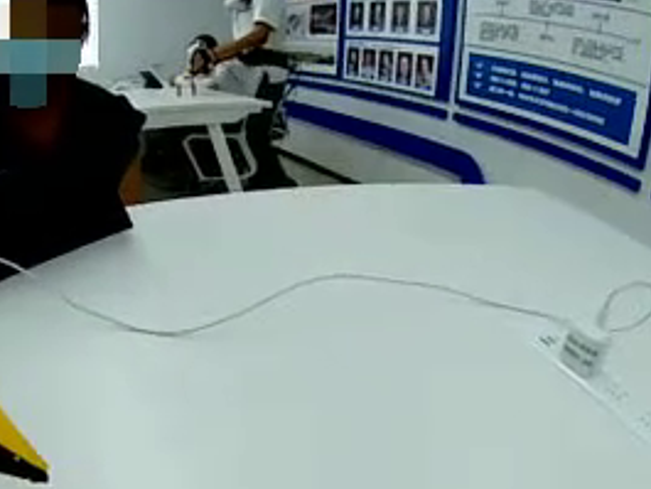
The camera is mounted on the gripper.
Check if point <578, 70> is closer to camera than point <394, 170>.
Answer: yes
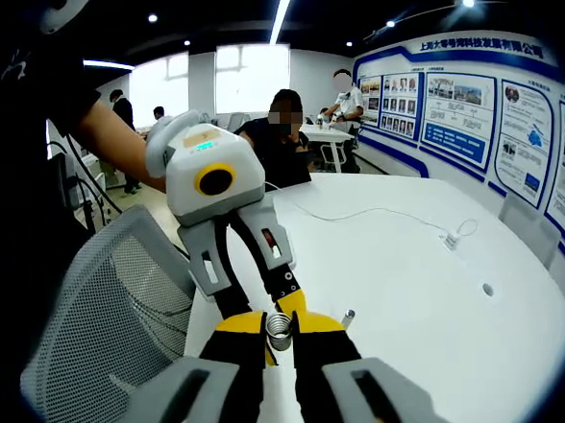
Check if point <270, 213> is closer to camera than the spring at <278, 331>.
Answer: no
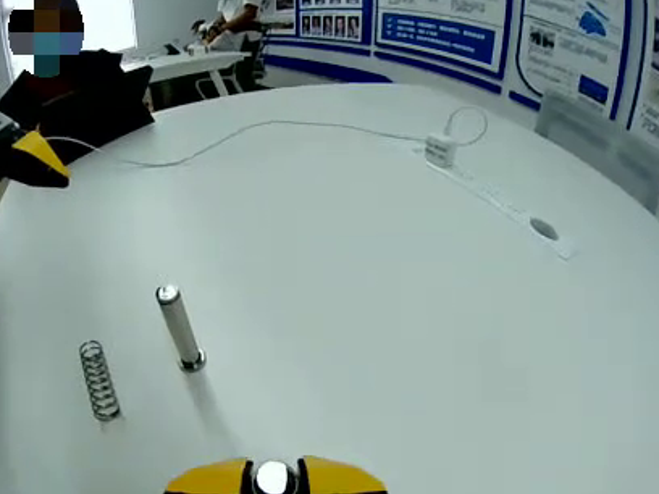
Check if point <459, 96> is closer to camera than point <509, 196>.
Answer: no
